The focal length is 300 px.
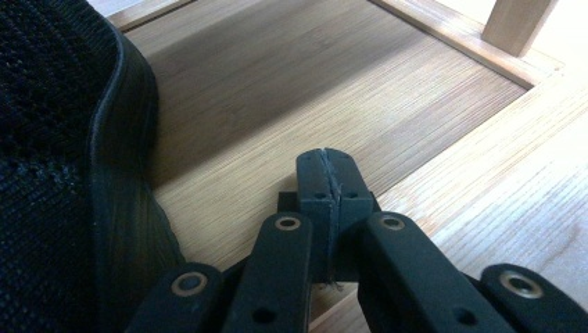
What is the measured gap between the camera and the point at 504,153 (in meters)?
0.109

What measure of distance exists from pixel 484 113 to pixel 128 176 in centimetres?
13.7

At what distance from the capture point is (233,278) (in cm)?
6.2

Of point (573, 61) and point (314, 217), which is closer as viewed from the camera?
point (314, 217)

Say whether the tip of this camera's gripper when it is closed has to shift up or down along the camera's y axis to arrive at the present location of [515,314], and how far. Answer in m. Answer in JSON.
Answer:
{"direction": "down", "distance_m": 0.017}

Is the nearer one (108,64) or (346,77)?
(108,64)

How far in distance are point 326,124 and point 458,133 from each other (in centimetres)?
5.4

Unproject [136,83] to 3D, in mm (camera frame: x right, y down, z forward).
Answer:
(-73, -39, 140)

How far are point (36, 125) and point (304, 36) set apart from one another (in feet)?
0.439

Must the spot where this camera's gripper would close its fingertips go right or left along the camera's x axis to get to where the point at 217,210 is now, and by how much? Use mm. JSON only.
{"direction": "left", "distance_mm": 40}

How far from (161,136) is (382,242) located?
119mm

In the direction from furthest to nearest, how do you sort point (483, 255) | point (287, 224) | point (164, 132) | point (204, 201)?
1. point (164, 132)
2. point (204, 201)
3. point (483, 255)
4. point (287, 224)

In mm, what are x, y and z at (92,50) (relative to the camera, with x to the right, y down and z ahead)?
(-82, -47, 121)

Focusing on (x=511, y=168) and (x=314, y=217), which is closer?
(x=314, y=217)

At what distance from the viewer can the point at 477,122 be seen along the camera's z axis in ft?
0.404

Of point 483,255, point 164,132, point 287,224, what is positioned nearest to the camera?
point 287,224

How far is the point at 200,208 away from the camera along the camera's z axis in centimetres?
12.0

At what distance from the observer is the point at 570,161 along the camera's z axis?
0.369 feet

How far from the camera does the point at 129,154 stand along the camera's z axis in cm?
10.8

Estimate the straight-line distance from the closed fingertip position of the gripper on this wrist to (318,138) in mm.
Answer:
27

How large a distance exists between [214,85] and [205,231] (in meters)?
0.081

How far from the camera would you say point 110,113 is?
108 millimetres

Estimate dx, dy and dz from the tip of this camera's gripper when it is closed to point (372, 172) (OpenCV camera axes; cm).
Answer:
(2.1, -0.5, 0.5)

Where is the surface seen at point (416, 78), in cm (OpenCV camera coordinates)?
(5.8, -4.2, 14.1)

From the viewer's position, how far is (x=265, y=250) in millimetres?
62

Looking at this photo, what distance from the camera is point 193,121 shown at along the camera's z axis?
0.482ft
